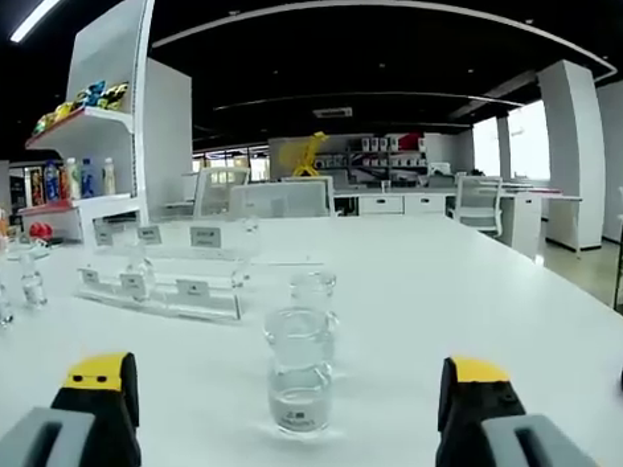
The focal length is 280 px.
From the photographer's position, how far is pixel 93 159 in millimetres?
1053

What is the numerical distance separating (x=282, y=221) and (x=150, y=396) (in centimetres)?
99.0

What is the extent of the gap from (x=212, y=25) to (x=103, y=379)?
332.7 cm

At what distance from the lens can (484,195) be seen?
2214mm

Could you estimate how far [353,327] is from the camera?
31.2cm

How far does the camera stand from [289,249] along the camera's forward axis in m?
0.680

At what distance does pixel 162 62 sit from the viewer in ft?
9.068

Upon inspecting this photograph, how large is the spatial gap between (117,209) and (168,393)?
1069mm

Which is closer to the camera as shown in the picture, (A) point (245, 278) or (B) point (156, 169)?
(A) point (245, 278)

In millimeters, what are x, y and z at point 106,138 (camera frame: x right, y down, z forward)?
(-968, -454, 1009)

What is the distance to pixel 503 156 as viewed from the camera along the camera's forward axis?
14.261ft

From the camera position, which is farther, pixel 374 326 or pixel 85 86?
pixel 85 86

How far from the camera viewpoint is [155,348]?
0.837 feet

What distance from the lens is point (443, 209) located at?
7.529 ft

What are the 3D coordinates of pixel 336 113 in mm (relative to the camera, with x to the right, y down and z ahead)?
(535, -2405, 5228)

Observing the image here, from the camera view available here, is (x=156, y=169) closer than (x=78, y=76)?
No

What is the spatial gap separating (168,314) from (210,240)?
0.403 feet
